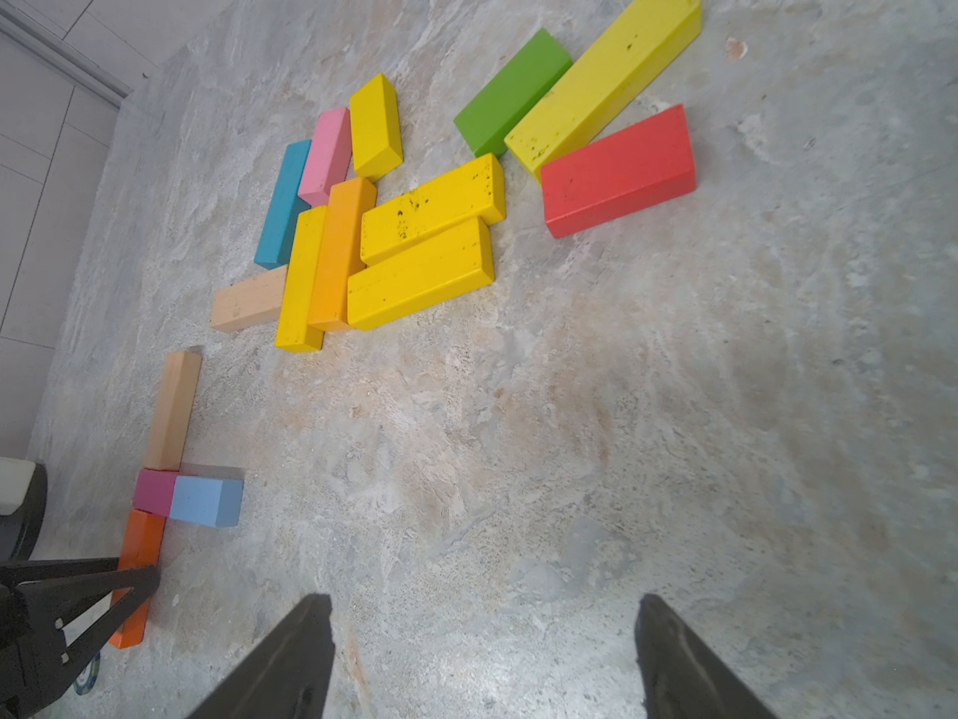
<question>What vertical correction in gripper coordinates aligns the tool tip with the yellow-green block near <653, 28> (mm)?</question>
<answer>Move the gripper 138 mm up.</answer>
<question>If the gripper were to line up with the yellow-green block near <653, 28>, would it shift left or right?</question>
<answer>Pretty sure it's right.</answer>
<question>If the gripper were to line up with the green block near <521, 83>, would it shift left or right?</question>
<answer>Pretty sure it's right.</answer>
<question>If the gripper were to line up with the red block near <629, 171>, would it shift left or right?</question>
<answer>Pretty sure it's right.</answer>
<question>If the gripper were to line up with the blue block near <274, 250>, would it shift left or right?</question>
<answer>Pretty sure it's left.</answer>
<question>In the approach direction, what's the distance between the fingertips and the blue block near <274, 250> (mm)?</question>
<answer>Estimated 237 mm.</answer>
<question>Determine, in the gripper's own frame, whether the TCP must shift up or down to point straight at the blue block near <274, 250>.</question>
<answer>Go up.</answer>
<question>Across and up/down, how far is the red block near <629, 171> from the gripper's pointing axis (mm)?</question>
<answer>Move the gripper 62 mm right and 86 mm up.</answer>
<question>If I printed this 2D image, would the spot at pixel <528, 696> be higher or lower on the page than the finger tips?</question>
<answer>In the 2D image, the spot at pixel <528, 696> appears lower than the finger tips.</answer>
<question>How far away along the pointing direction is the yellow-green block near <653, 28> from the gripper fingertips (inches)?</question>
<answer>6.3 in or so.</answer>
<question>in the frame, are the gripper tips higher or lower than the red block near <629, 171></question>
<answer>The gripper tips are lower in the frame.</answer>
